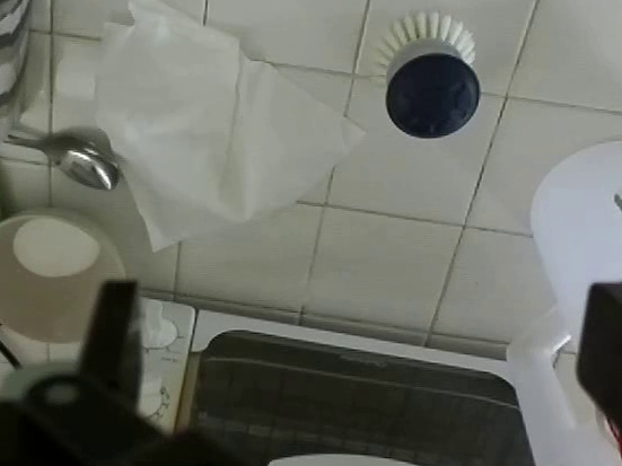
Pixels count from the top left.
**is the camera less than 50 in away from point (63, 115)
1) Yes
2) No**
1

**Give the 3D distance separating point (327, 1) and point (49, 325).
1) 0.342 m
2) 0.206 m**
1

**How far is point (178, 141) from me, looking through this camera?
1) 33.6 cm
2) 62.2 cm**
2

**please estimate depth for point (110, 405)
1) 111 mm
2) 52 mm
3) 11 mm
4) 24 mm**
1

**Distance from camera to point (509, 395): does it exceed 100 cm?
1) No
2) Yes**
1

